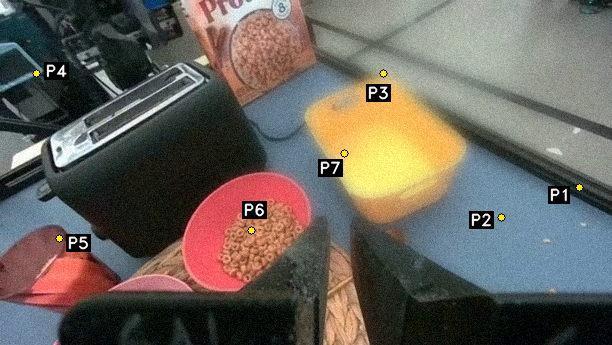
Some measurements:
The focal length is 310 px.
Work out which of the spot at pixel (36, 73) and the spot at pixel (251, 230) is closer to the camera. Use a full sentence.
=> Of the spot at pixel (36, 73) and the spot at pixel (251, 230), the lower depth value goes to the spot at pixel (251, 230).
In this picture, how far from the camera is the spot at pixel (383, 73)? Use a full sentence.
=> From where the picture was taken, the spot at pixel (383, 73) is about 202.9 cm away.
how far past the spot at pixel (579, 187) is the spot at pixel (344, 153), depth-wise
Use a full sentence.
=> Taking the spot at pixel (579, 187) as the reference, the spot at pixel (344, 153) is farther away by 13.8 cm.
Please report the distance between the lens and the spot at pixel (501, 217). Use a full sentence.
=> The spot at pixel (501, 217) sits 35.9 cm from the camera.
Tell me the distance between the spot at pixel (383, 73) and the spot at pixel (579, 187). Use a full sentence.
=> The 3D distance between the spot at pixel (383, 73) and the spot at pixel (579, 187) comes to 182.1 cm.
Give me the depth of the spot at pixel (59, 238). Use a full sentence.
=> From the look of it, the spot at pixel (59, 238) is 36.0 cm from the camera.
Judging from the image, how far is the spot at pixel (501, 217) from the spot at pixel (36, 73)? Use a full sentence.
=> A string stretched from the spot at pixel (501, 217) to the spot at pixel (36, 73) would measure 254.0 cm.
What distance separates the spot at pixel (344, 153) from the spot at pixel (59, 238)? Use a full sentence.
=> As the crow flies, the spot at pixel (344, 153) to the spot at pixel (59, 238) is 38.4 cm.
